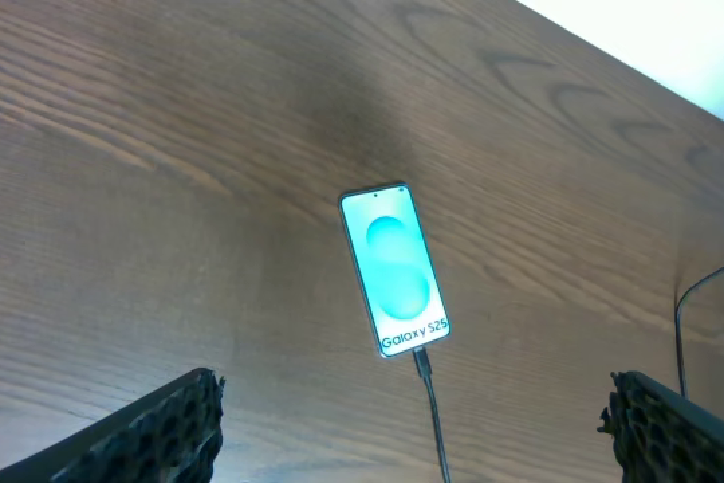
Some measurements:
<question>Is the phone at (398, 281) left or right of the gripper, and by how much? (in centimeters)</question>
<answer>1.5 centimeters to the left</answer>
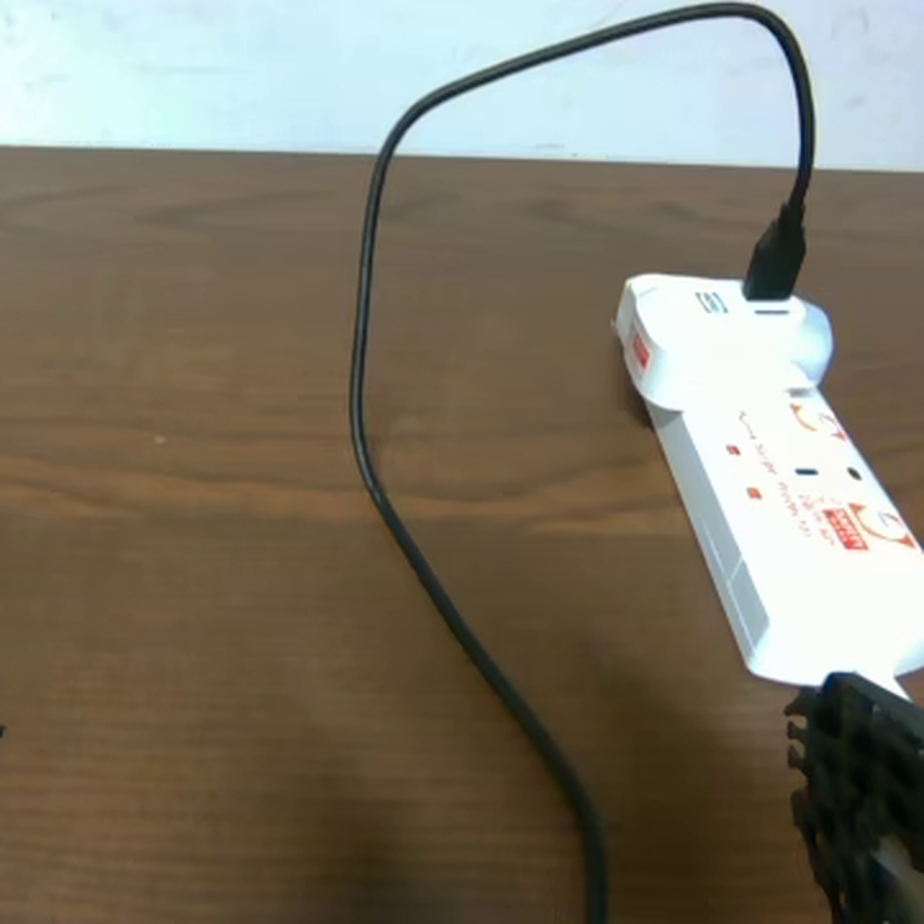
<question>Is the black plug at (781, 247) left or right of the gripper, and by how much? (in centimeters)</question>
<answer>14.5 centimeters to the right</answer>
